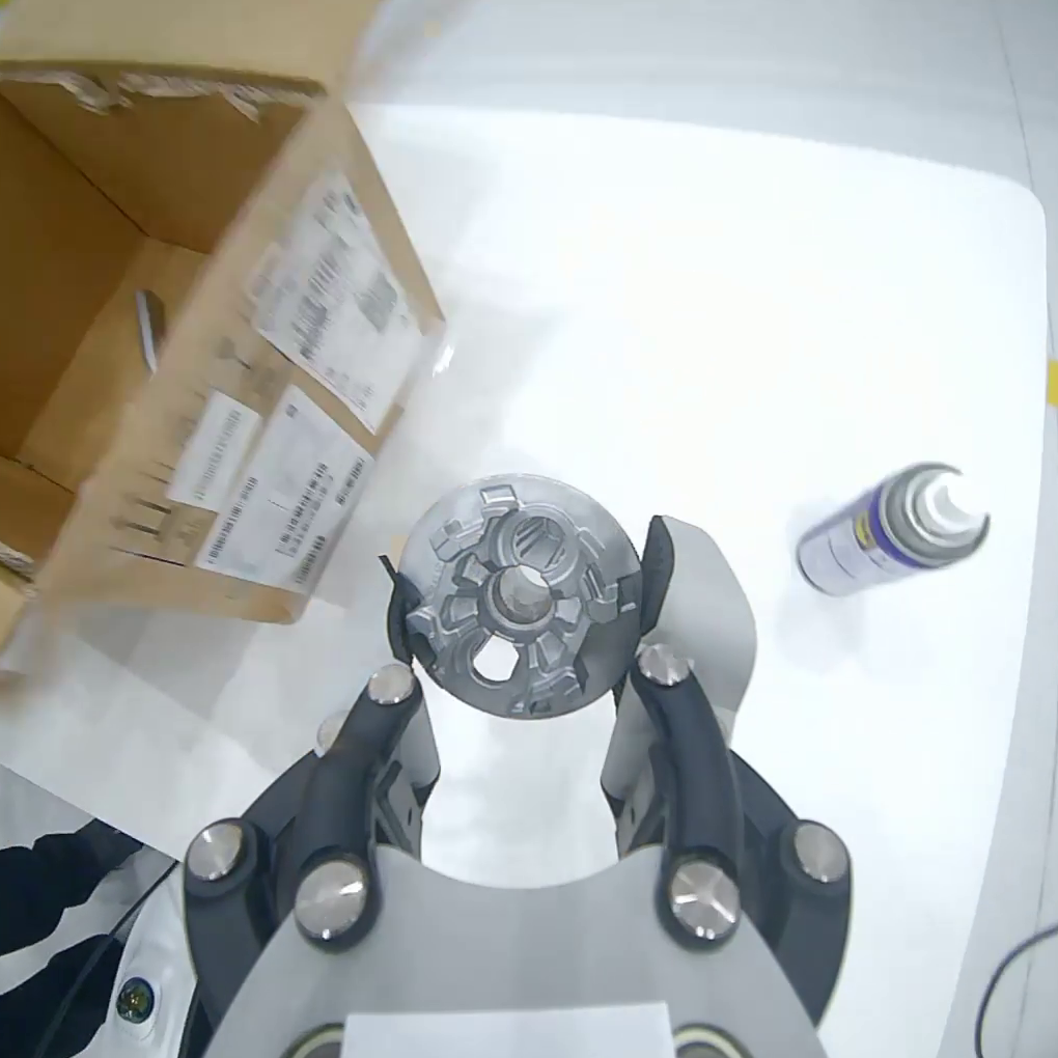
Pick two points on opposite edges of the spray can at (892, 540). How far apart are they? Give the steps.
Physical size ≈ 3.9 cm
Endpoints: (867, 491), (910, 575)
Size in the image = √((910 − 867)² + (575 − 491)²) = 94 px
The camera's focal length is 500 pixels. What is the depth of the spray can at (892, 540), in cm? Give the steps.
Depth = focal length × physical size ÷ size in the image = 500 × 3.9 ÷ 94 = 20.7 cm
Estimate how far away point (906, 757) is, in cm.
26.1
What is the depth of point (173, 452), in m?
0.197
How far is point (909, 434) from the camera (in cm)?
29.5
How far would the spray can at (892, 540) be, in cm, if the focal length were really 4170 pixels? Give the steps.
Depth = focal length × physical size ÷ size in the image = 4170 × 3.9 ÷ 94 = 173.0 cm
